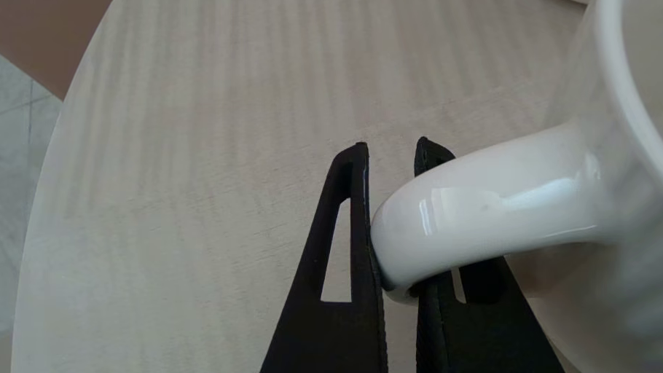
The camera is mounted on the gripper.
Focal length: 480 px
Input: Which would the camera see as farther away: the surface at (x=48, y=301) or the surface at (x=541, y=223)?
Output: The surface at (x=48, y=301).
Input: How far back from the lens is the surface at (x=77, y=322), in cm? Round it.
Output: Approx. 17 cm.
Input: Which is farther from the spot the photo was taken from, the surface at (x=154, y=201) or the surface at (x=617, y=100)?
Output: The surface at (x=154, y=201).
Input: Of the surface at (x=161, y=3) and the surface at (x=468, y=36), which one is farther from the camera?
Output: The surface at (x=161, y=3).
